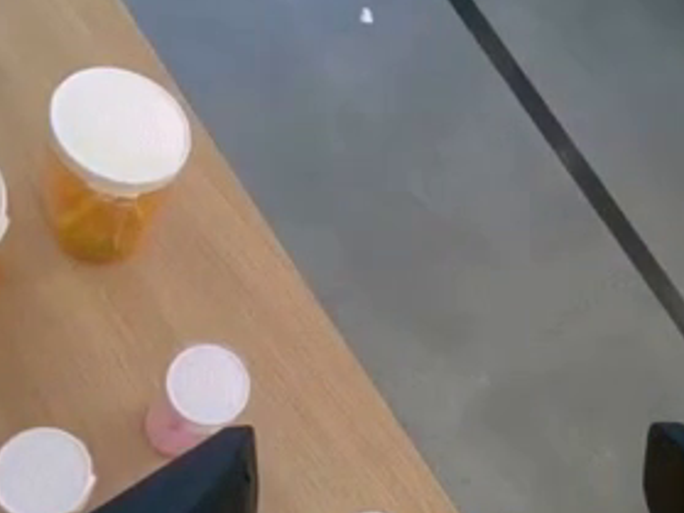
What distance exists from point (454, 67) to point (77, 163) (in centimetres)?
166.8

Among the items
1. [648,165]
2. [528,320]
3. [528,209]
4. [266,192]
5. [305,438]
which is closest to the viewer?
[305,438]

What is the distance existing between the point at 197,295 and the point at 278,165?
49.09 inches

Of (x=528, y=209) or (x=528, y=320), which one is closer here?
(x=528, y=320)

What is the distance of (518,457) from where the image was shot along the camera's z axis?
1.502m

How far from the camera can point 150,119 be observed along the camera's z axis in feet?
0.910

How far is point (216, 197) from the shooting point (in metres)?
0.349

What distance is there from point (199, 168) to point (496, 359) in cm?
129.8

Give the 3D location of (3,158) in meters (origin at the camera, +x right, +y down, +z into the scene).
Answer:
(-0.131, -0.037, 0.321)

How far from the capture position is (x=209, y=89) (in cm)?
156.9

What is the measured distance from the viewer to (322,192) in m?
1.572

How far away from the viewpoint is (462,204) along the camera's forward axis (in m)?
1.693

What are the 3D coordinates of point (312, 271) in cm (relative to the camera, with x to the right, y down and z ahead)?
(-5.2, 3.0, 149.6)

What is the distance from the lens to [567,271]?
1734 mm

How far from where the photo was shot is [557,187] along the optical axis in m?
1.821

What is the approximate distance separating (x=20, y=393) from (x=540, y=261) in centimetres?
153.1

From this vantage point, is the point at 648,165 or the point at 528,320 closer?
the point at 528,320

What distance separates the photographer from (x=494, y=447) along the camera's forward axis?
1492 millimetres

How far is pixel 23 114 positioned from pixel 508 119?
1621mm

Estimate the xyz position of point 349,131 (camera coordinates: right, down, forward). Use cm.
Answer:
(1.9, -25.2, 165.5)

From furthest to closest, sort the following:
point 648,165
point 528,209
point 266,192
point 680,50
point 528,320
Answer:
point 680,50 → point 648,165 → point 528,209 → point 528,320 → point 266,192

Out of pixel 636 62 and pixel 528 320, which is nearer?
pixel 528 320

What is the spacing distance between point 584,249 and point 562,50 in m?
0.552
